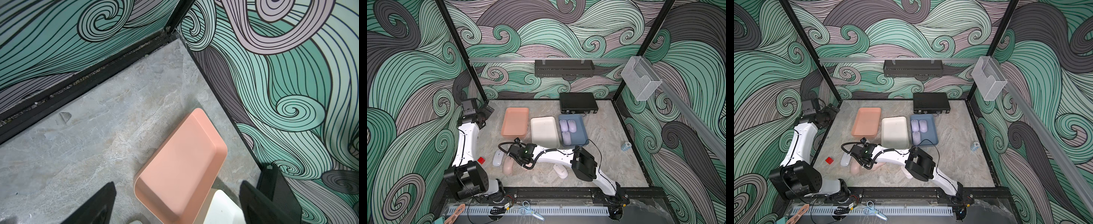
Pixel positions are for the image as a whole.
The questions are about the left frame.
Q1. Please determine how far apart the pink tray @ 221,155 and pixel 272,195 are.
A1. ~29.2 centimeters

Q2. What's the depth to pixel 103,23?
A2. The depth is 24.3 centimeters.

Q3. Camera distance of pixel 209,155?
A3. About 42.5 centimeters.

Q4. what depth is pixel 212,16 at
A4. Estimated at 37.5 centimeters.

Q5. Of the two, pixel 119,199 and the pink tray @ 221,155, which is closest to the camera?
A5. It's pixel 119,199.

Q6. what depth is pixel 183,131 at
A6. Pixel 183,131 sits about 38.4 centimeters away.

